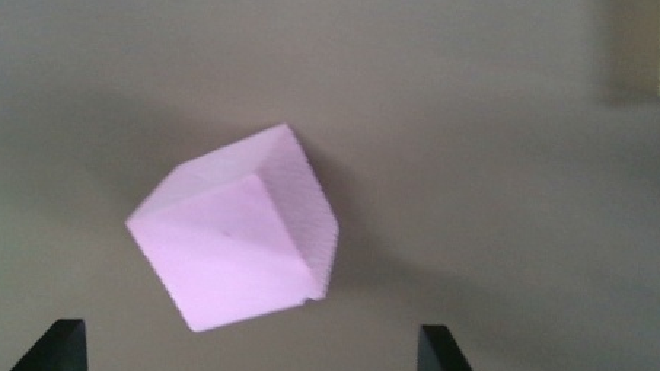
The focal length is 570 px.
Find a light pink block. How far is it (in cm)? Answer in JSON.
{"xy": [236, 232], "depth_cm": 22.4}
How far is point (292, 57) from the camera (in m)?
0.256
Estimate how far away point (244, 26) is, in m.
0.255
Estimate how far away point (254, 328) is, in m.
0.315
